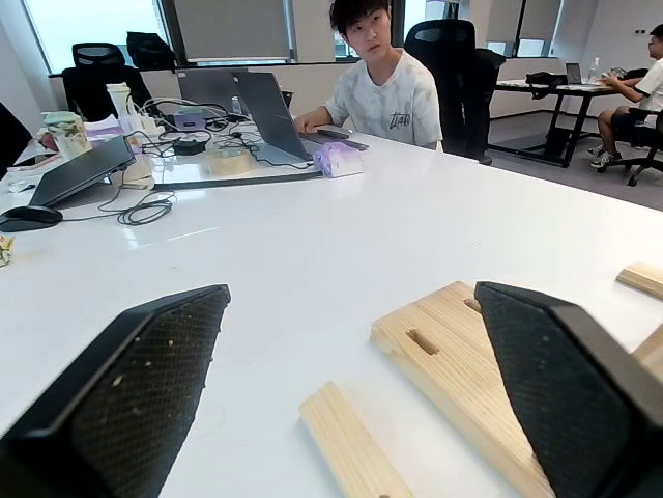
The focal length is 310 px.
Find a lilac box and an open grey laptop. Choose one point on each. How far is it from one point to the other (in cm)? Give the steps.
Lilac box: pixel (337, 158), depth ≈ 77.0 cm
Open grey laptop: pixel (271, 109), depth ≈ 89.4 cm
Gap in the image plane ≈ 26.2 cm
Depth gap = 89.4 - 77.0 = 12.4 cm
Distance = √(gap in the image plane² + depth gap²) = √(26.2² + 12.4²) = 29.0 cm
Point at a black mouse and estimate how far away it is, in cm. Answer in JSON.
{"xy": [26, 217], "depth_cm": 55.9}
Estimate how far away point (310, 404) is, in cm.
25.3
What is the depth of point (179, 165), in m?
0.889
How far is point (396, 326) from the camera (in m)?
0.322
